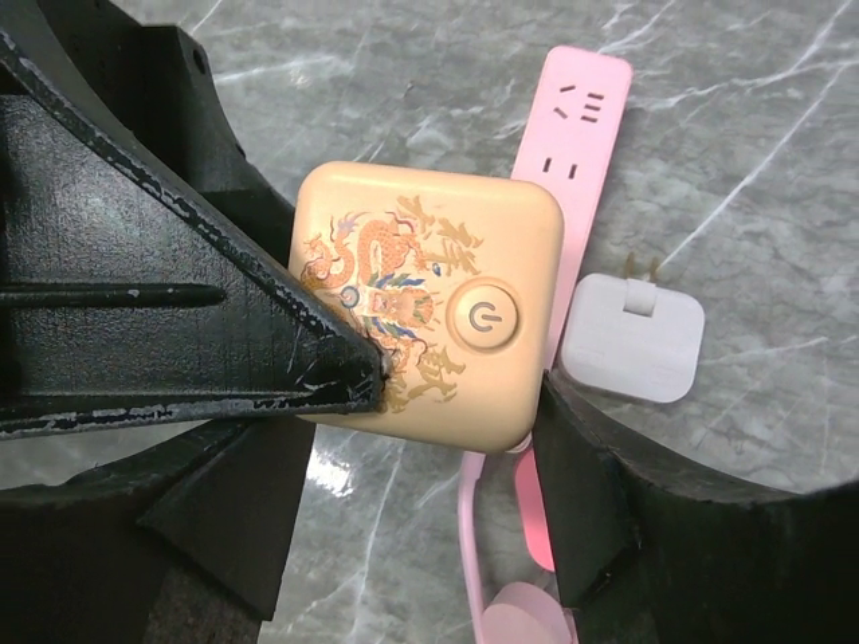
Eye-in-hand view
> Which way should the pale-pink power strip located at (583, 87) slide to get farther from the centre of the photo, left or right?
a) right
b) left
a
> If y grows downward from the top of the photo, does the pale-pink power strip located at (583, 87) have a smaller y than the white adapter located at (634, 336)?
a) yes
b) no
a
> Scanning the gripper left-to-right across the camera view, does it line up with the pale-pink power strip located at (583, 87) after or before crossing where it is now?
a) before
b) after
b
